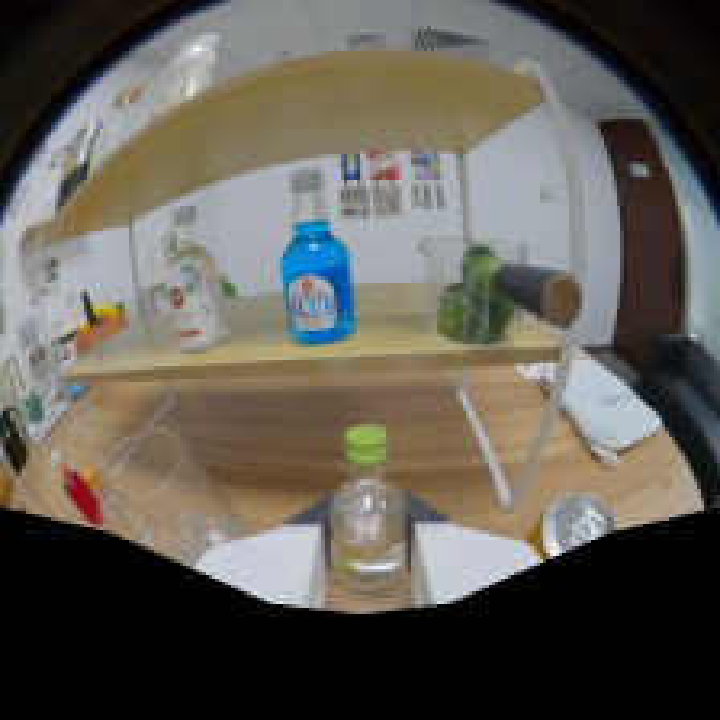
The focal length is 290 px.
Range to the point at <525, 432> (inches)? 11.3
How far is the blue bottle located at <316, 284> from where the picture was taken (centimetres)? 13.8
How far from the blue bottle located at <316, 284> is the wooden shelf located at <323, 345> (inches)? 1.3
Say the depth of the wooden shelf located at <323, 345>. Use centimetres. 15.3
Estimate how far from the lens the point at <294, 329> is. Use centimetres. 15.5
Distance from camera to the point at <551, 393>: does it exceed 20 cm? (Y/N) N.
